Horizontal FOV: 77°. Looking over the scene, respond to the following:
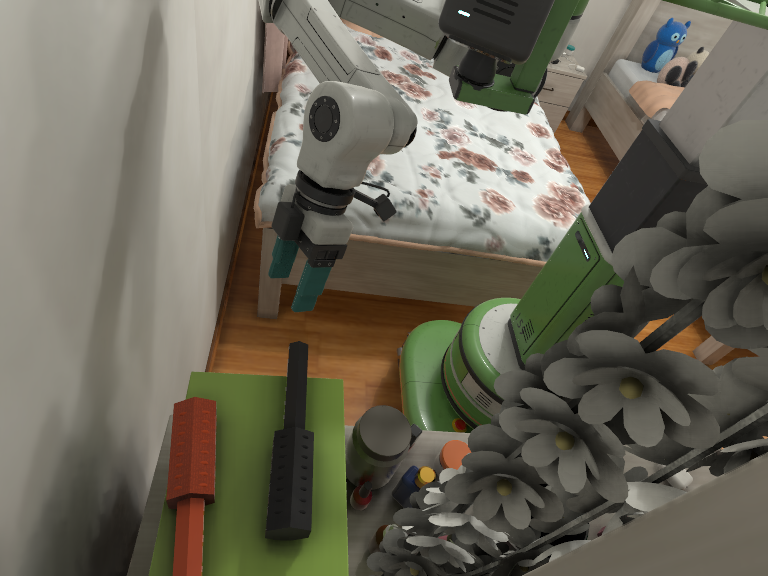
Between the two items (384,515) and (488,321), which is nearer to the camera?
(384,515)

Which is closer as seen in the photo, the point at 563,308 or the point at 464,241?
the point at 563,308

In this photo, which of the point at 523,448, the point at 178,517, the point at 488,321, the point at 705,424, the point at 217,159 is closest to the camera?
the point at 705,424

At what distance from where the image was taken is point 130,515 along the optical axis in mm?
853

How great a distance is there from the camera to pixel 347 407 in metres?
1.677

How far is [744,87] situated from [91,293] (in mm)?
984

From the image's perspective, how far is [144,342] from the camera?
2.644 feet

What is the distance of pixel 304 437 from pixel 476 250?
1155 mm

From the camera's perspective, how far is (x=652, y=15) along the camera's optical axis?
3.017 m

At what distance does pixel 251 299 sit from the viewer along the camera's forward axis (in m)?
1.885

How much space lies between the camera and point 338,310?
195.0 cm

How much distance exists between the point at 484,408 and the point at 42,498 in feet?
3.452

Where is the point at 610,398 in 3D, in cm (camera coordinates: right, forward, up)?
(8.3, 17.8, -4.1)

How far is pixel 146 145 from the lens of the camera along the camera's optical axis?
2.263ft

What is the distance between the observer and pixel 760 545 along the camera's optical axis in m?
0.114

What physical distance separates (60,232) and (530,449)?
1.532ft

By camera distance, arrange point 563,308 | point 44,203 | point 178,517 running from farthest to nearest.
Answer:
point 563,308
point 178,517
point 44,203

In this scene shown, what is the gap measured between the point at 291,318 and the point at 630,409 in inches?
69.04

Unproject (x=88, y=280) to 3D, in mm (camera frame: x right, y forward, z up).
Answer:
(-332, 544, 8)

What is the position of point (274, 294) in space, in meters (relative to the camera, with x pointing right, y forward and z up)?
(-0.394, 1.741, -0.023)

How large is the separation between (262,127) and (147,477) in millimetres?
2003

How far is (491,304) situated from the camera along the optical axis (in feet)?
4.783

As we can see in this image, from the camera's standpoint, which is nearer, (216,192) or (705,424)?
(705,424)
